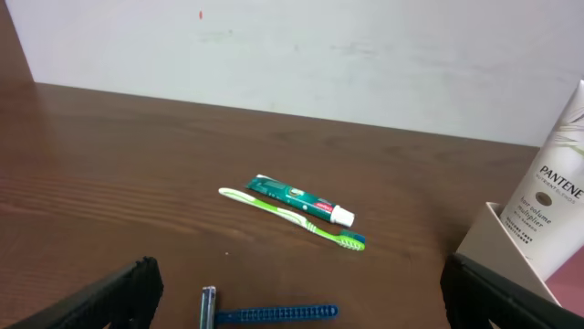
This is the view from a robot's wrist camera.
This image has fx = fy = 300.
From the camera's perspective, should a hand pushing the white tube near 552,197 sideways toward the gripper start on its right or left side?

Right

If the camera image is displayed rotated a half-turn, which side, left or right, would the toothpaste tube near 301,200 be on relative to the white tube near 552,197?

Right

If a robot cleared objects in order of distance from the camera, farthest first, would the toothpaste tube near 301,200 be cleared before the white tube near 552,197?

Yes

